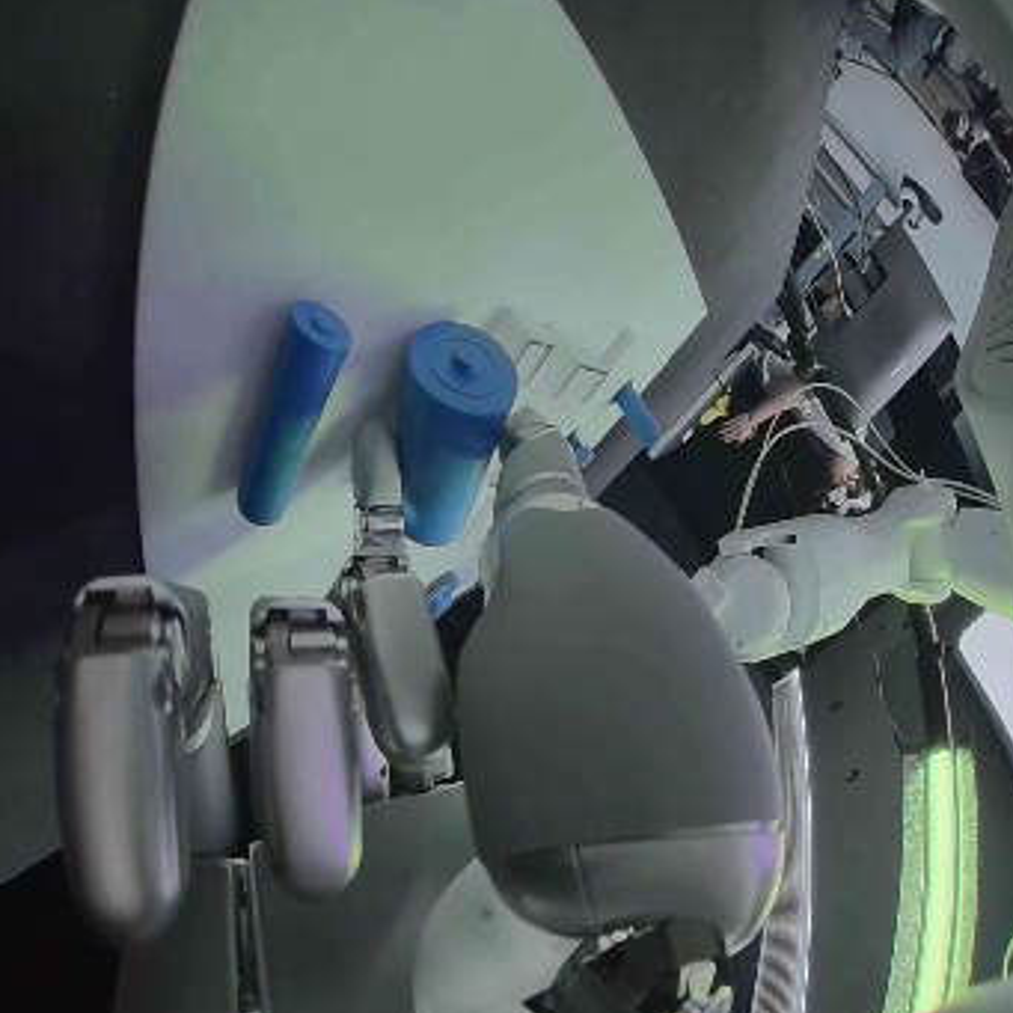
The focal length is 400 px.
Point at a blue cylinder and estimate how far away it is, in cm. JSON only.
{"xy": [313, 352], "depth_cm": 7.2}
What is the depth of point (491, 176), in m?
0.080
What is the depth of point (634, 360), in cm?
23.8
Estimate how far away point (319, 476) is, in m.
0.130
